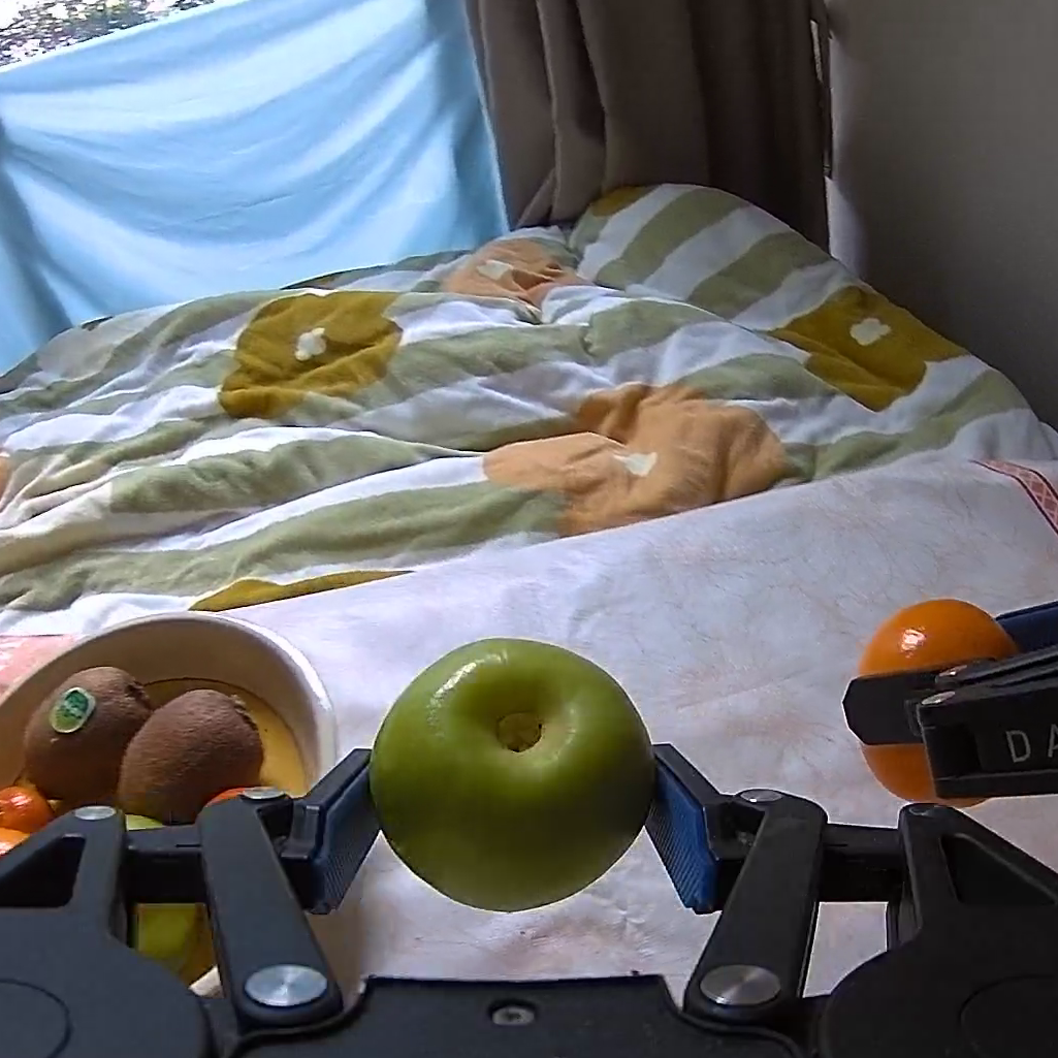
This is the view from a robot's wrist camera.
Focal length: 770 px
When the white cloth at pixel x=734, y=616 and the green sticker at pixel x=74, y=705 are compared by distance to the camera, the closer is the green sticker.
Side to side, the width of the green apple at pixel x=511, y=761 is about 49 millimeters.
The actual distance between the green sticker at pixel x=74, y=705 and the white cloth at pixel x=734, y=616 is close to 285 millimeters.
